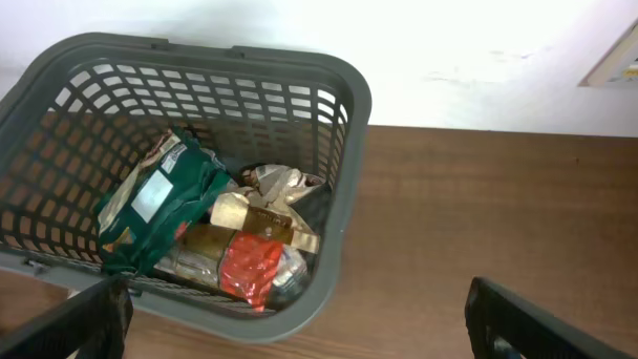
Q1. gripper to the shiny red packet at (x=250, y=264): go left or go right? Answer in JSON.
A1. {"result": "left"}

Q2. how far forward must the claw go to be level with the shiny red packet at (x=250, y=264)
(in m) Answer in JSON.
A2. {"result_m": 0.284}

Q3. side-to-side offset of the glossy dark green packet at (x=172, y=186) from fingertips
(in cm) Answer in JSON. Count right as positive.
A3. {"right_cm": -16.7}

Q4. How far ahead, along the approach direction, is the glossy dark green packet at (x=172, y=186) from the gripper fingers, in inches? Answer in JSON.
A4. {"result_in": 12.6}

